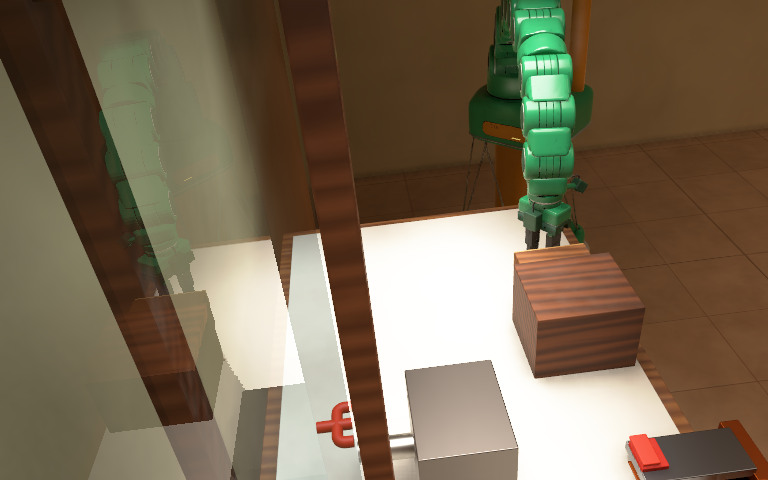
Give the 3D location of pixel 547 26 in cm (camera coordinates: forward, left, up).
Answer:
(122.2, -31.8, 41.5)

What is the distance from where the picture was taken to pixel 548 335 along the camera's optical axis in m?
1.05

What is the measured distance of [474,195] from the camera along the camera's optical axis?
313.0 cm

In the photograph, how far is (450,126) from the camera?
3.27 meters

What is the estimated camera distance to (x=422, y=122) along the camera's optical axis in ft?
10.65

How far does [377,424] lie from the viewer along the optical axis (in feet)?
1.58

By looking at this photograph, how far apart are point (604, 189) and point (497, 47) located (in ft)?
4.96

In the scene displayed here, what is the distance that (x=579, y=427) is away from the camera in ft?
3.32

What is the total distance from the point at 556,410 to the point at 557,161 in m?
0.44

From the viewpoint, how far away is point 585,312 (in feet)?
3.40

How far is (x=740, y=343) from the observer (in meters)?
2.15

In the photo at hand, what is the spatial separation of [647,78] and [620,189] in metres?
0.64

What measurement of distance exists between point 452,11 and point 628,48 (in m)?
0.92

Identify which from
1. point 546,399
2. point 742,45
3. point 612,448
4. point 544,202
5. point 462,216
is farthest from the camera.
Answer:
point 742,45

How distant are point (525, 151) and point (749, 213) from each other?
210.8 cm

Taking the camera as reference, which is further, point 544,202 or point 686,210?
point 686,210

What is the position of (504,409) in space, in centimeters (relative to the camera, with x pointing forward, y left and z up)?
(85.0, -16.3, -22.9)

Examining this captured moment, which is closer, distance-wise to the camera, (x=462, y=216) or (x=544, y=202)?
(x=544, y=202)

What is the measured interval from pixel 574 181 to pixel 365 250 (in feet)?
1.64

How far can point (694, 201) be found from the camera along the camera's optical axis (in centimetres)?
290.0

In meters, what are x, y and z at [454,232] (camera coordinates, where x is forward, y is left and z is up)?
(1.510, -0.169, 0.018)

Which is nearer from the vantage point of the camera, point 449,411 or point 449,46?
point 449,411

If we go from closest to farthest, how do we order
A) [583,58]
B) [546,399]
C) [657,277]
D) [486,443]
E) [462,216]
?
[486,443] < [546,399] < [462,216] < [583,58] < [657,277]
